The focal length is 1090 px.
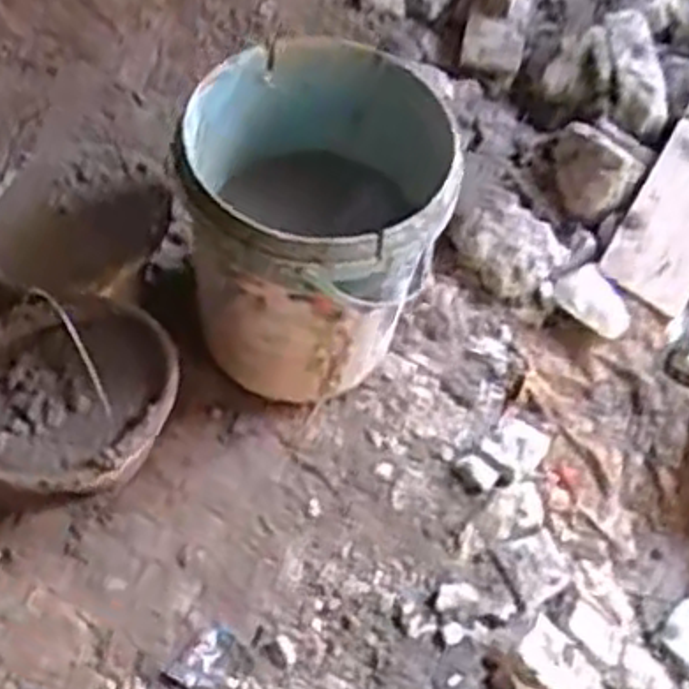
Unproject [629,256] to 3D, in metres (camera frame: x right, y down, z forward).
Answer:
(0.379, -0.117, 1.487)

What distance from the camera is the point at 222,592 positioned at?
130.3 centimetres

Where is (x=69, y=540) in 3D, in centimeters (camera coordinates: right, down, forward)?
(-33.5, 23.9, 131.7)

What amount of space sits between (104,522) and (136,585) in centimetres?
8.8

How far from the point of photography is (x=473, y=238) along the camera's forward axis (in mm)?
1469

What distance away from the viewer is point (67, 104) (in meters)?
1.686

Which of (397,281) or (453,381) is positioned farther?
(453,381)

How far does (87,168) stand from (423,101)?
1.426 ft

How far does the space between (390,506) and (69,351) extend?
1.421ft

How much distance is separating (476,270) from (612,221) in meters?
0.194

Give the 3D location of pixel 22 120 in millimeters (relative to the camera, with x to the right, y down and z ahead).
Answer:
(-469, -326, 1565)

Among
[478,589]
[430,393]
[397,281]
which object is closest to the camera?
[397,281]

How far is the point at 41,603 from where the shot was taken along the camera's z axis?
129.1 cm

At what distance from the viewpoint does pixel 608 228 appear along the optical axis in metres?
1.496

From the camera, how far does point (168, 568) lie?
1.311m

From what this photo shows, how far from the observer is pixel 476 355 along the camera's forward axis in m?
1.474

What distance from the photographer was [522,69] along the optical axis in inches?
65.70

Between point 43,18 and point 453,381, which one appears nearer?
point 453,381

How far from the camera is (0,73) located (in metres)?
1.654

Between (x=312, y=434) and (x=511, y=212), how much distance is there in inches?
16.41

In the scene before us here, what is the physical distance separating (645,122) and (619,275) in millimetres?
235

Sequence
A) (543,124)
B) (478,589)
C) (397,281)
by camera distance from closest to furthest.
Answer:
1. (397,281)
2. (478,589)
3. (543,124)

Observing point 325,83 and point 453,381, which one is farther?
point 453,381
